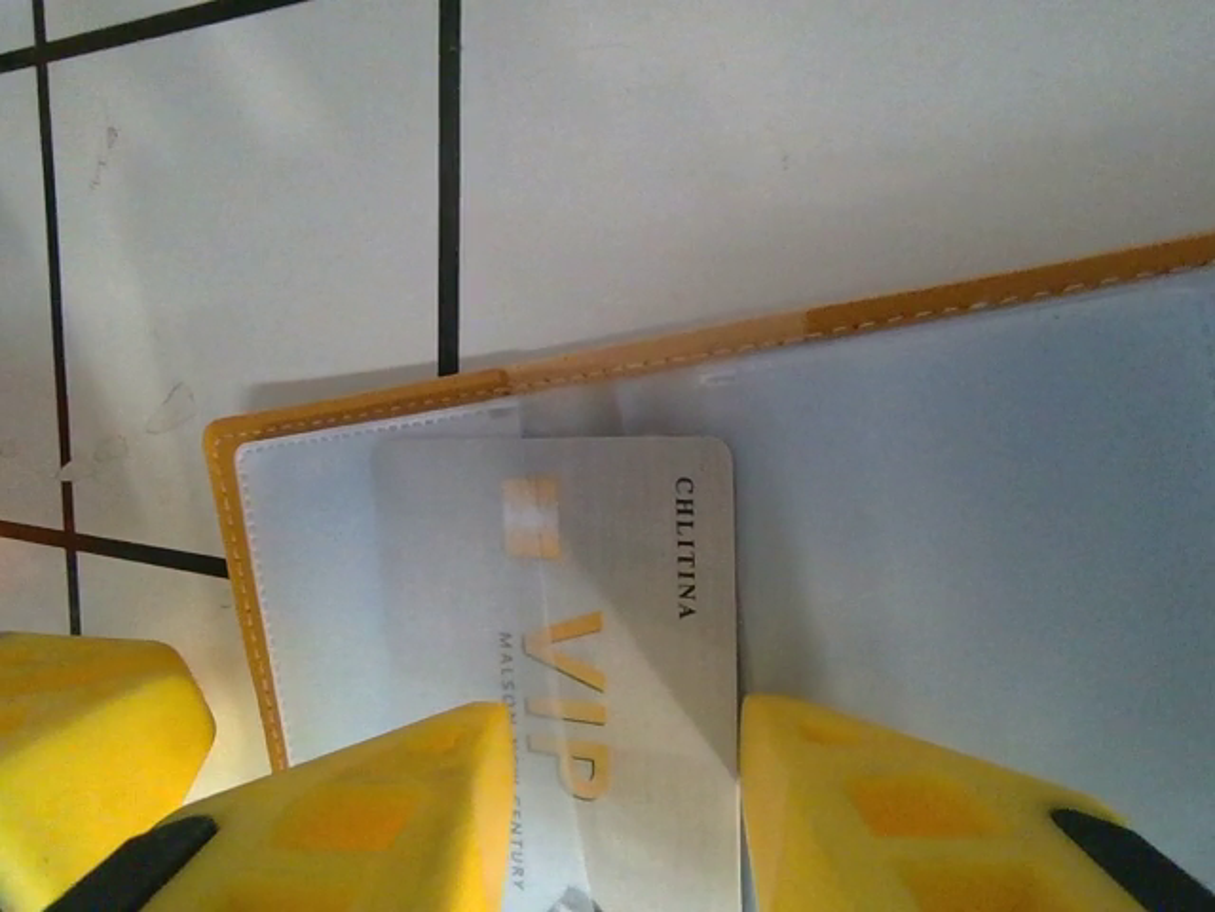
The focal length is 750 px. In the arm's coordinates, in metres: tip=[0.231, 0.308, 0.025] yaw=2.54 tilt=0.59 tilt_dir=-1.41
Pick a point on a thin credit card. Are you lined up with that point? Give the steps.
Thin credit card: pixel (559, 570)
Where the gripper would land: (640, 725)
Offset right in the picture ≈ -0.011 m
Offset up in the picture ≈ 0.019 m
Picture right, in the arm's axes = (cos(yaw), sin(yaw)) = (cos(2.54), sin(2.54)) = (-0.824, 0.566)
Picture up, in the arm's axes = (-sin(yaw), cos(yaw)) = (-0.566, -0.824)
Move = offset right × picture right + offset up × picture up = -0.011 × (-0.824, 0.566) + 0.019 × (-0.566, -0.824) = (-0.002, -0.022) m
Goal = tip + move = (0.231, 0.308) + (-0.002, -0.022) = (0.229, 0.286) m
Length of the move = √((-0.002)² + (-0.022)²) = 0.022 m
Lined up (within 0.02 m)? 0.022 ≥ 0.02, so no
